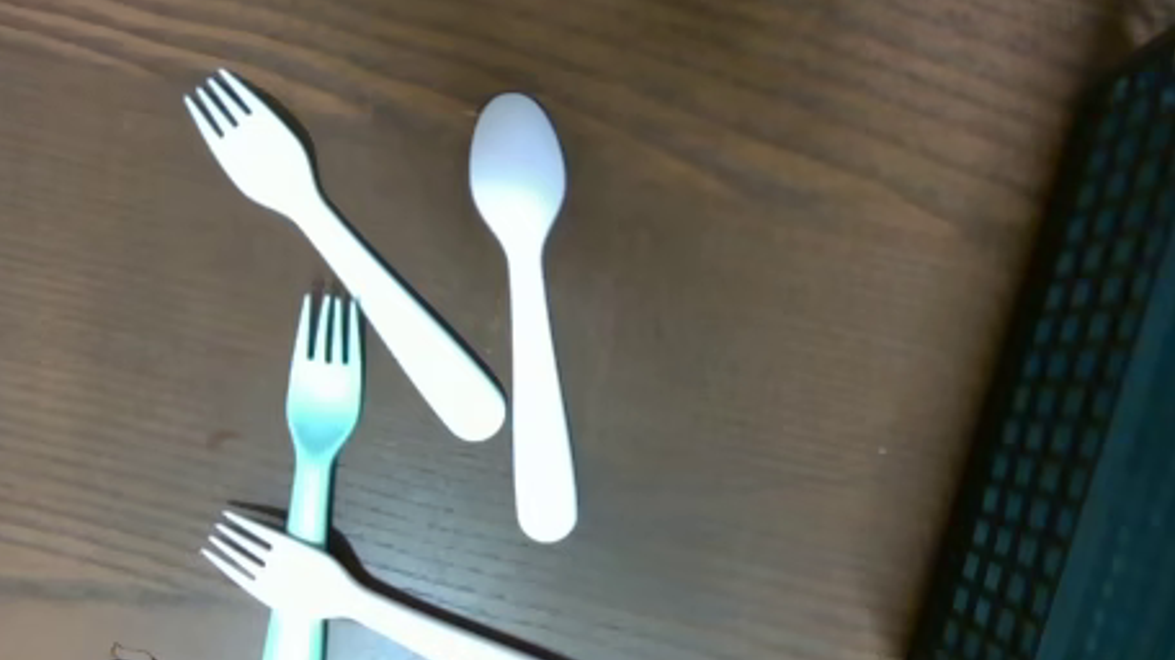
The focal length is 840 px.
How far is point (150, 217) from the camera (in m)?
0.298
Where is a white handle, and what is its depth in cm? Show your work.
Pixel: (459, 388)
Edge pixels: (306, 207), (493, 431)
Apparent span = √((493 - 306)² + (431 - 207)²) = 292 px
Physical span ≈ 10.4 cm
Depth = focal length · physical span / apparent span = 840 · 10.4 / 292 = 29.9 cm
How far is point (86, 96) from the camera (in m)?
0.295
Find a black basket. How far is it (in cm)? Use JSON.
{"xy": [1145, 589], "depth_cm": 31.6}
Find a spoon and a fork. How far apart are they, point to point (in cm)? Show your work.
Spoon: pixel (516, 166), depth ≈ 29.5 cm
Fork: pixel (258, 150), depth ≈ 29.1 cm
Difference across the image ≈ 9.0 cm
Depth difference = 29.5 - 29.1 = 0.4 cm
Straight-line distance = √(difference across the image² + depth difference²) = √(9.0² + 0.4²) = 9.0 cm
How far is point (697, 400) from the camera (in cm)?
31.0
